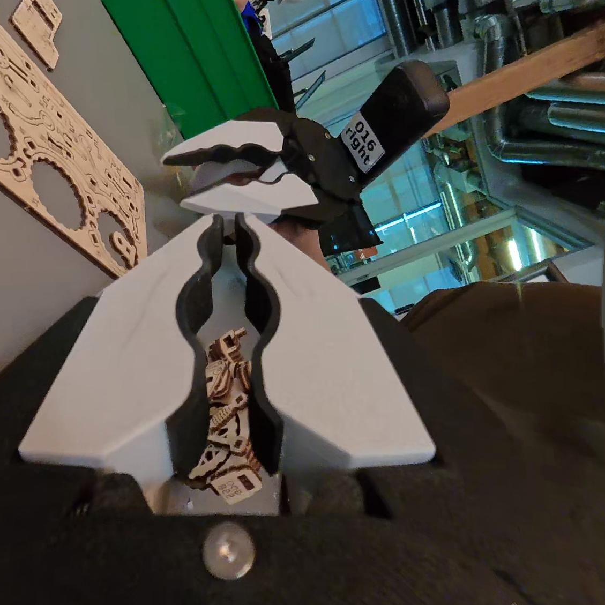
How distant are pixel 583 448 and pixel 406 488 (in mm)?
274

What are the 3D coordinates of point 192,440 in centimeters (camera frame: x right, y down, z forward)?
(-1.9, 2.3, 7.5)

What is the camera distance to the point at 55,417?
6.6 centimetres

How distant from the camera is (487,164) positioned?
4313mm

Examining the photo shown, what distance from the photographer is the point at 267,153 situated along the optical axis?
282 millimetres

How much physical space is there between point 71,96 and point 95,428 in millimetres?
220

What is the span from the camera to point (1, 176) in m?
0.13

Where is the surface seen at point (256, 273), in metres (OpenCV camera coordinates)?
(-0.012, -0.007, 0.102)

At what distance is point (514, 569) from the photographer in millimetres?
61

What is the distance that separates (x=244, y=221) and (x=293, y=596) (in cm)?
9.2

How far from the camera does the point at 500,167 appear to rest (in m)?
4.33

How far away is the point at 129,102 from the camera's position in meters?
0.30

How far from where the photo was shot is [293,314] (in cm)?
9.2

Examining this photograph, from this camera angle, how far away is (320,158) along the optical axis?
31.1 cm

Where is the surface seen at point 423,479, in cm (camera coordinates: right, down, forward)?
(1.6, 2.5, 6.8)
